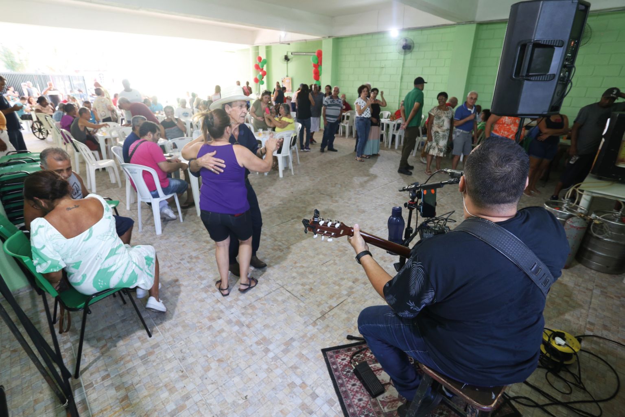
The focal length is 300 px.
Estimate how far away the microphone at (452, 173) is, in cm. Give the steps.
Opposite edges: (439, 171), (463, 174)
Actual span across the line of sight ≈ 13.7 cm
Span in pixels = √((463 - 439)² + (174 - 171)²) = 24 px
Distance from the camera = focal length · actual span / span in pixels = 300 · 13.7 / 24 = 171.2 cm
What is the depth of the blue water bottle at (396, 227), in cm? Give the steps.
Opposite edges: (396, 206), (396, 243)
Actual span across the line of sight ≈ 24.9 cm
Span in pixels = 243 - 206 = 37 px
Distance from the camera = focal length · actual span / span in pixels = 300 · 24.9 / 37 = 201.9 cm
